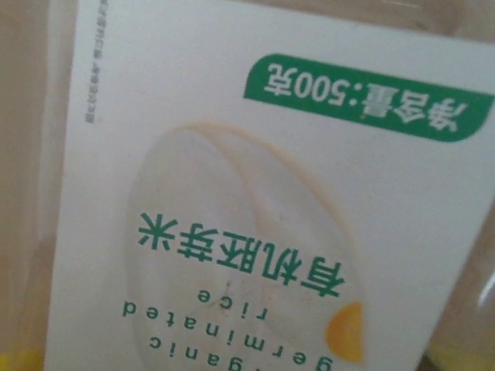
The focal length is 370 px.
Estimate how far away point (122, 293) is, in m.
0.08
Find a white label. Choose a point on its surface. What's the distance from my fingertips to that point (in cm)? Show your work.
Where the fingertips would meet: pixel (211, 355), depth ≈ 9.4 cm
White label: pixel (283, 179), depth ≈ 6.6 cm
Forward = object depth - fingertip depth = 6.6 - 9.4 = -2.8 cm
Right of the fingertips ≈ 1.2 cm
Down from the fingertips ≈ -4.2 cm
Distance = sqrt(forward^2 + right^2 + down^2) = sqrt((-2.8)^2 + 1.2^2 + (-4.2)^2) = 5.2 cm
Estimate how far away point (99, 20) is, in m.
0.06
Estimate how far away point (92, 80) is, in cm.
6.7
